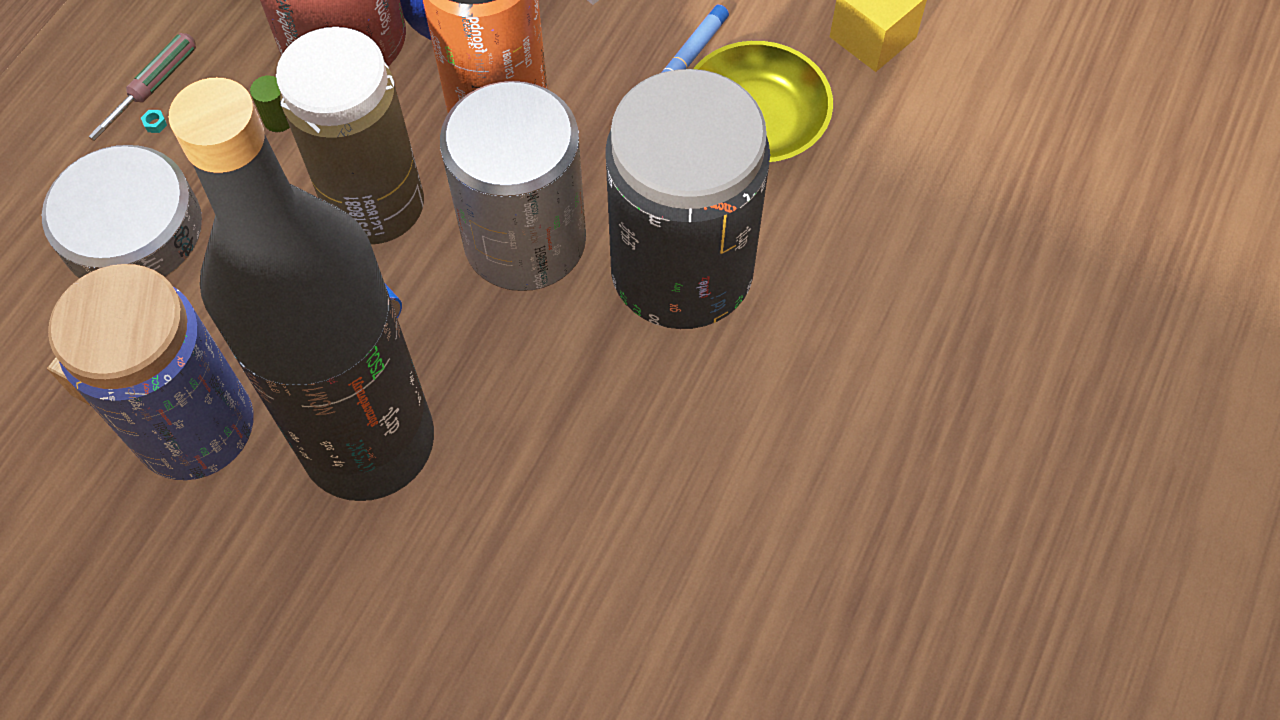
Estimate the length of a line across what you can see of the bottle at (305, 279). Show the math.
Actual size ≈ 7.4 cm
Opposite edges: (221, 332), (369, 241)
Size in the image = √((369 - 221)² + (332 - 241)²) = 174 px
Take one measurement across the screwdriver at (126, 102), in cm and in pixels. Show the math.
Actual size ≈ 9.3 cm
Opposite edges: (91, 139), (191, 36)
Size in the image = √((191 - 91)² + (139 - 36)²) = 144 px
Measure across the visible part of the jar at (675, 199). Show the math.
Actual size ≈ 8.0 cm
Opposite edges: (608, 199), (764, 199)
Size in the image = 764 - 608 = 156 px
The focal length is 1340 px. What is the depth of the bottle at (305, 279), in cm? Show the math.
Distance = focal length × actual size / size in the image = 1340 × 7.4 / 174 = 57.0 cm
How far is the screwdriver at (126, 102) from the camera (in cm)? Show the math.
Distance = focal length × actual size / size in the image = 1340 × 9.3 / 144 = 86.5 cm
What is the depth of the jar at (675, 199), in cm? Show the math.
Distance = focal length × actual size / size in the image = 1340 × 8.0 / 156 = 68.7 cm
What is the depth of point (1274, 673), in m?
0.69
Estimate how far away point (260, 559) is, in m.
0.72
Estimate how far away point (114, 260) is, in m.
0.77
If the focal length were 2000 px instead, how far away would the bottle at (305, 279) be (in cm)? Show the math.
Distance = focal length × actual size / size in the image = 2000 × 7.4 / 174 = 85.1 cm
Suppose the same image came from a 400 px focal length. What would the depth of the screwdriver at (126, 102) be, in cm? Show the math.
Distance = focal length × actual size / size in the image = 400 × 9.3 / 144 = 25.8 cm
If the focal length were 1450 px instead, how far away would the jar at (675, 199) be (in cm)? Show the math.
Distance = focal length × actual size / size in the image = 1450 × 8.0 / 156 = 74.4 cm
